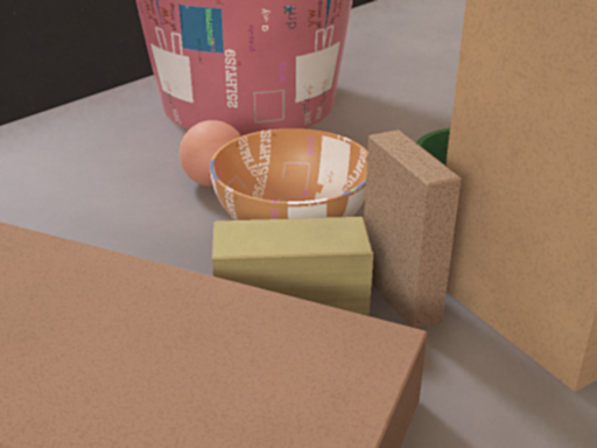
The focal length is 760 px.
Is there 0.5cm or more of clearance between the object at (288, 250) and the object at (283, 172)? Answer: Yes.
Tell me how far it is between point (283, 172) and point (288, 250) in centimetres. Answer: 11.8
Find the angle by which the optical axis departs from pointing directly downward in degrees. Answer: 59
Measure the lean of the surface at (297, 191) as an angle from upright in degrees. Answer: 48
